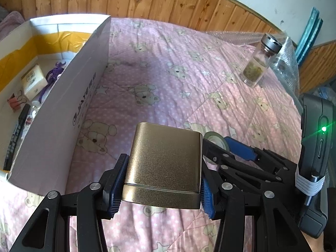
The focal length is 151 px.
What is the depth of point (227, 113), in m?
0.317
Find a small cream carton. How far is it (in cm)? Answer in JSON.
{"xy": [32, 82], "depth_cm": 20.6}
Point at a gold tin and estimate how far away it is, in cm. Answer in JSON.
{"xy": [165, 164], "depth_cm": 9.1}
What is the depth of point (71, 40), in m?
0.265
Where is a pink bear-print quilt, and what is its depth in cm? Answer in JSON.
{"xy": [161, 83], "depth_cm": 32.3}
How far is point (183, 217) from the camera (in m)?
0.176
